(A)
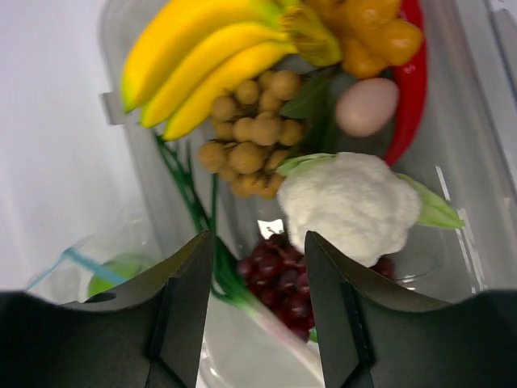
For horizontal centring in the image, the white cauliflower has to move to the left.
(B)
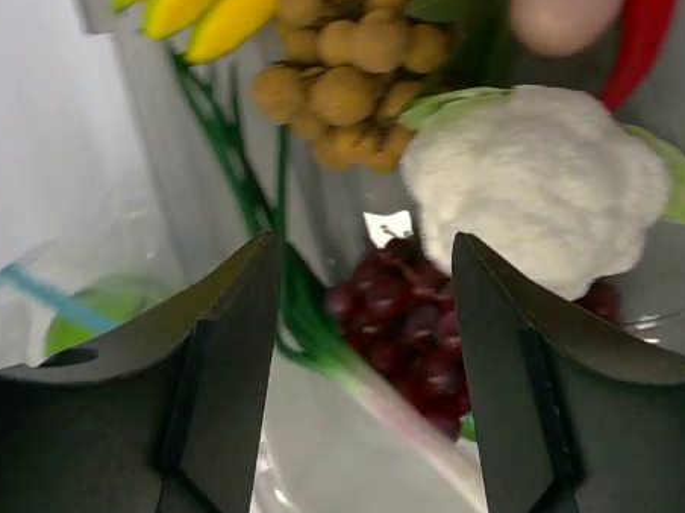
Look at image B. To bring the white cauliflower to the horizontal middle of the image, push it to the left.
